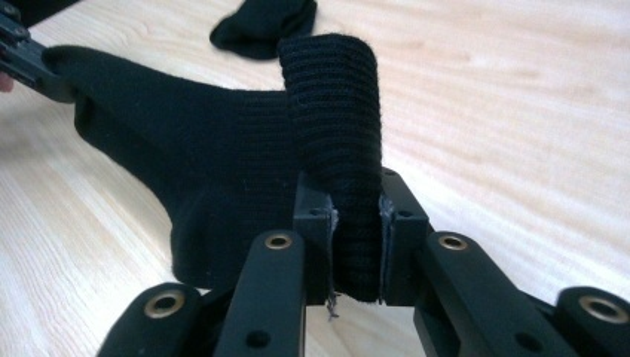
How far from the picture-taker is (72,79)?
197 mm

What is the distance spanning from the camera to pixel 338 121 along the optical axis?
0.087 meters

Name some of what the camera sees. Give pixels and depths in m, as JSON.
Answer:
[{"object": "ribbed cuff", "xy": [342, 162], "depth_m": 0.087}]

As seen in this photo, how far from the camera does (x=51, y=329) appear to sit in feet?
0.598

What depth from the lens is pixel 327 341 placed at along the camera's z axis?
155 mm

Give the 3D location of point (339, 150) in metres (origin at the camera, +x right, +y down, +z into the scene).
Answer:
(0.007, -0.008, 0.087)

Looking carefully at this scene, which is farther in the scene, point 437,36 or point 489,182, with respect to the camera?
point 437,36

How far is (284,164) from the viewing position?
0.392 feet

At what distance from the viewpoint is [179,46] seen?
34.5 centimetres

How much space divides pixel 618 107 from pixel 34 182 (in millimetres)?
423

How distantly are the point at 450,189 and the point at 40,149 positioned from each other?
13.06 inches

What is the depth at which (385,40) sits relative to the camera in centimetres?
28.8

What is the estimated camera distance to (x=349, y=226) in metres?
0.084

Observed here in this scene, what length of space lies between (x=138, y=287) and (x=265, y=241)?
15.5 centimetres

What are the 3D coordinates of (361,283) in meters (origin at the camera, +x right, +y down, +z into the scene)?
(0.012, 0.027, 0.083)

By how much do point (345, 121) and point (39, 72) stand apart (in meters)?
0.232

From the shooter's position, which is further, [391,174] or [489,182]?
[489,182]

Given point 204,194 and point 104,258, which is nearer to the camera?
point 204,194
